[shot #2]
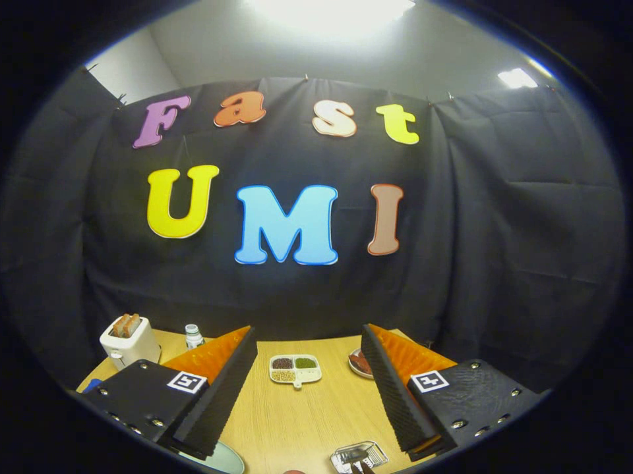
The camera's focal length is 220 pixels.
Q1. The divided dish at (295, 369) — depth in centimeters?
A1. 54.0

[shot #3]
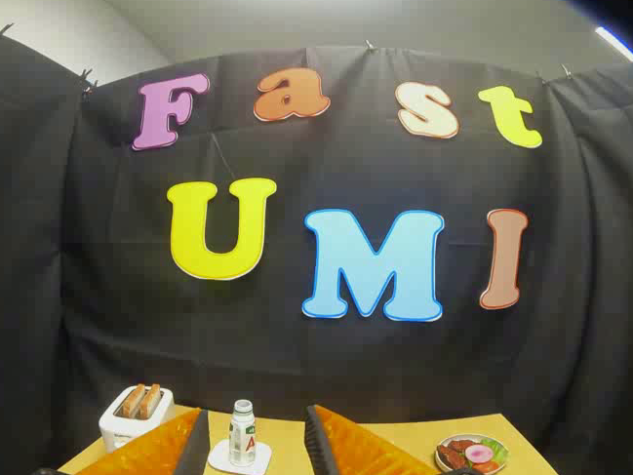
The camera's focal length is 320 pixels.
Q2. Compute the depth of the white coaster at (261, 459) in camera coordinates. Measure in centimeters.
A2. 52.6

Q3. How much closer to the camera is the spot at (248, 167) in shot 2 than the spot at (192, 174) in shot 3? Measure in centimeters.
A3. 11.5

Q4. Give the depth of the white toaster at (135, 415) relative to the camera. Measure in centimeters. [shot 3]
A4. 43.6

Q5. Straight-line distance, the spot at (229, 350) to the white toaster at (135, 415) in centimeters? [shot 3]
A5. 35.4

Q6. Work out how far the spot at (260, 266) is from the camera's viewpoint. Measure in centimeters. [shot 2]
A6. 72.7

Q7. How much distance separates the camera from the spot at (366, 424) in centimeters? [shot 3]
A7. 75.1

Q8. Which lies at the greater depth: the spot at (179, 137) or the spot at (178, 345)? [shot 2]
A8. spot at (179, 137)

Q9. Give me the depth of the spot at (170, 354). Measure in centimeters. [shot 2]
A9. 48.6

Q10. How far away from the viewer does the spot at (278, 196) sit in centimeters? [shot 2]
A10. 72.8

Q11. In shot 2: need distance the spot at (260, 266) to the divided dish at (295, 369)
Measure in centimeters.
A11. 41.4

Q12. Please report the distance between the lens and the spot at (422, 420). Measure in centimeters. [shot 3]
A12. 75.2

